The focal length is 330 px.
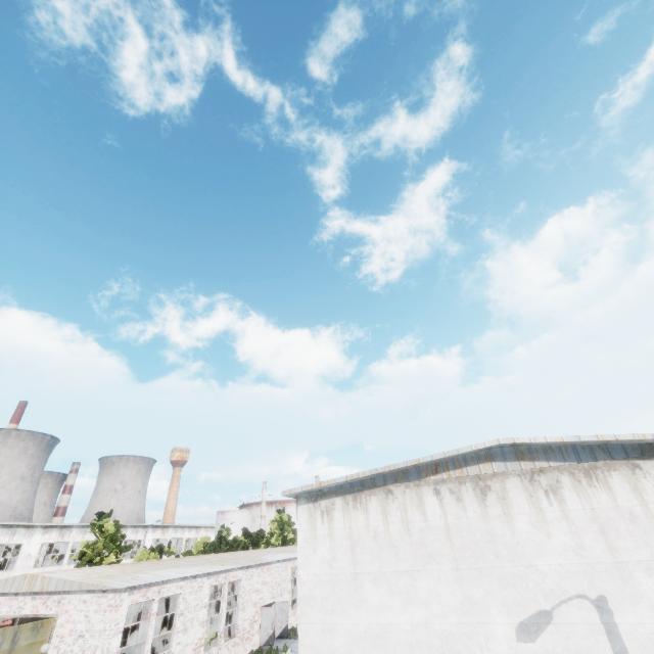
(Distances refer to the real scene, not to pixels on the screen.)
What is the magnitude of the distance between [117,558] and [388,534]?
106 ft

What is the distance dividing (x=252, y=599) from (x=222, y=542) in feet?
80.8

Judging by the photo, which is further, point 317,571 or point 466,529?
point 317,571

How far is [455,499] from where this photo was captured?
11719 millimetres

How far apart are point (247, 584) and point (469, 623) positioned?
2003 cm

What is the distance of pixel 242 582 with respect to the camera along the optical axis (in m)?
23.6

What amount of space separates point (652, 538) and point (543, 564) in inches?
124

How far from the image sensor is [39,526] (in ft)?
134

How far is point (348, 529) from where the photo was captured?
12.4 meters

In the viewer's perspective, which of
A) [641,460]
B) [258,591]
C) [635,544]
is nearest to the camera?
[635,544]

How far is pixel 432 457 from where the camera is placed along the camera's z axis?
1209 cm

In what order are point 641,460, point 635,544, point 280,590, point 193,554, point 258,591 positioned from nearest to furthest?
point 635,544
point 641,460
point 258,591
point 280,590
point 193,554

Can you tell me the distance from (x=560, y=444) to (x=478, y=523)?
394cm

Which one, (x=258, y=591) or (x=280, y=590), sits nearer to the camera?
(x=258, y=591)

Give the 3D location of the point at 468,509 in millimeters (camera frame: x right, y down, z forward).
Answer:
(4950, 6380, 11438)

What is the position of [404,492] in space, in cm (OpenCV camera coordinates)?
(292, 625, 1238)

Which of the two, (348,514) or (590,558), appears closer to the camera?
(590,558)

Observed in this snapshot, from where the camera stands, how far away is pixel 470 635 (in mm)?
9891

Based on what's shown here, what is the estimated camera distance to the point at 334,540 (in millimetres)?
12367

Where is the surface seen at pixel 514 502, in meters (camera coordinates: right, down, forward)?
(6.37, 5.95, 11.11)

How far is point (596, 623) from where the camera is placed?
916cm

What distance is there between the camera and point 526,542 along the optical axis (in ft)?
34.4

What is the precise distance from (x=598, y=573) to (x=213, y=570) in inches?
831
